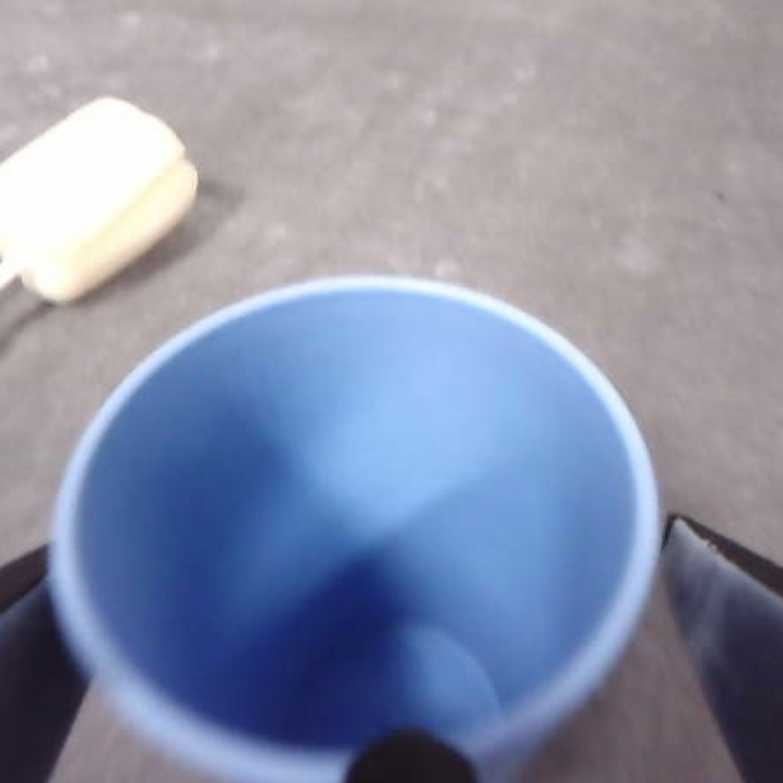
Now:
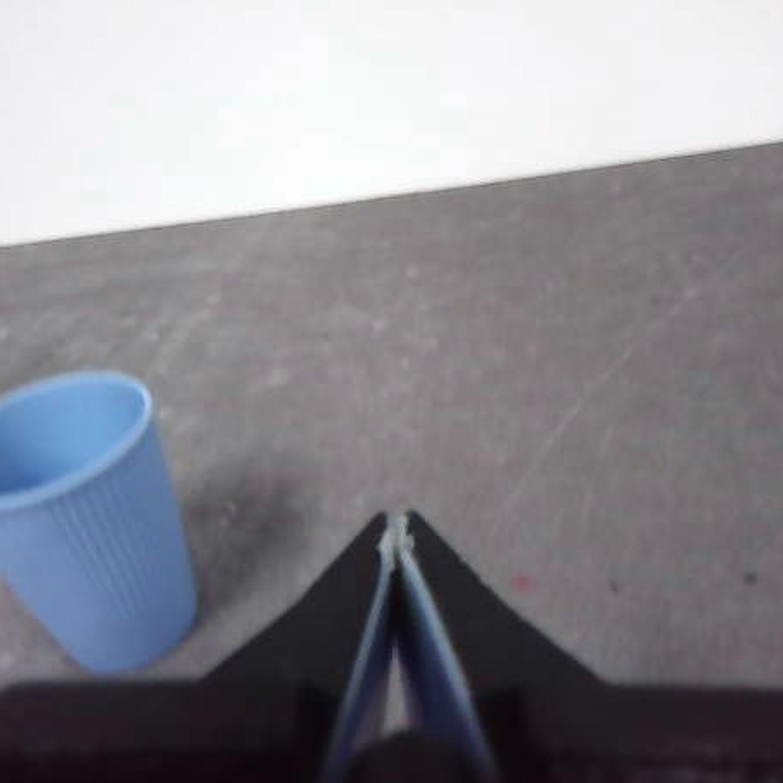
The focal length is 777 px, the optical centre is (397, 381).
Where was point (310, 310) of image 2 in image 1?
[688, 137]
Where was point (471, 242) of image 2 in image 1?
out of view
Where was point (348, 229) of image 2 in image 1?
[744, 3]
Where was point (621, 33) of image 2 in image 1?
out of view
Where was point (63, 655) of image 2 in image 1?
hidden
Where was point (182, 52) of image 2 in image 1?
out of view
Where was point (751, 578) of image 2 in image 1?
out of view
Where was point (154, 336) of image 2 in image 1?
[430, 116]
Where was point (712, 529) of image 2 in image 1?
out of view
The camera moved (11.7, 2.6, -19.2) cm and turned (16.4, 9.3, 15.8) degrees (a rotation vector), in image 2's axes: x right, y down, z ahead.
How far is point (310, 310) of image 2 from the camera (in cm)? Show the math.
Same point in image 1: (688, 137)
Lens distortion: small
Corrected for the turn = (688, 137) rotated by (-16.4, -9.3, -15.8) degrees = (500, 323)
Shift in x = 500 - 310 = 190 px
Pixels from centre = 500 - 397 = 103 px
Depth = (focal length * move right - pixels from centre * move ahead) / shift = (777 * 11.7 - 103 * (-19.2)) / 190 = (9090.9 - (-1977.6)) / 190 = 11068.5 / 190 = 58.3 cm
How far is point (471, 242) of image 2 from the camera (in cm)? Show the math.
Same point in image 1: out of view, so can't triangulate
Depth by eye ≈ 63.1 cm
